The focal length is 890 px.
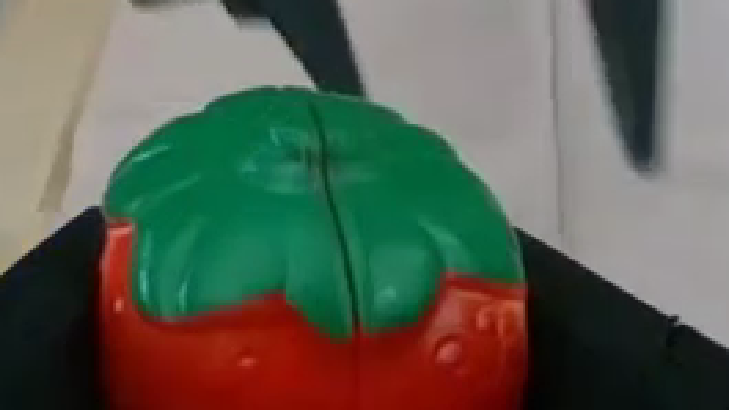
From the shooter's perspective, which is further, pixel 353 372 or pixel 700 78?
pixel 700 78

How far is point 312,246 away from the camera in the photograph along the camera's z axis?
78 millimetres

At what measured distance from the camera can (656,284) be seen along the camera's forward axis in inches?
15.17

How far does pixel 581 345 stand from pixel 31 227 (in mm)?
387

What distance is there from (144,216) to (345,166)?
0.78 inches

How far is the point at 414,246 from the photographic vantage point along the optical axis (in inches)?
3.15

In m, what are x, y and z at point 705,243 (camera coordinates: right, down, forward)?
(0.134, 0.014, 0.392)

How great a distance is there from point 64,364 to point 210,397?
0.042ft

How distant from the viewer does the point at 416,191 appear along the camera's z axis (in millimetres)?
85

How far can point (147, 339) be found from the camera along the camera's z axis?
0.08 meters

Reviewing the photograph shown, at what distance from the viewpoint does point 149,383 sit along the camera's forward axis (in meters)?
0.08

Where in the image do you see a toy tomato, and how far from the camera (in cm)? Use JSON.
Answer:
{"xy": [314, 295], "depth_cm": 7.6}

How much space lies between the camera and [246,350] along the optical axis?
0.249ft

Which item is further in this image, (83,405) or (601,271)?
(601,271)

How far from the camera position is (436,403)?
3.15 inches

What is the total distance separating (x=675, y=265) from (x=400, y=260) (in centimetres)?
33.2

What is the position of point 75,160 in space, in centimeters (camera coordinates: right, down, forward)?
(-14.5, -2.1, 43.3)

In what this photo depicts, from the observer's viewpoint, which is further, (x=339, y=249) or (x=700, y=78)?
(x=700, y=78)
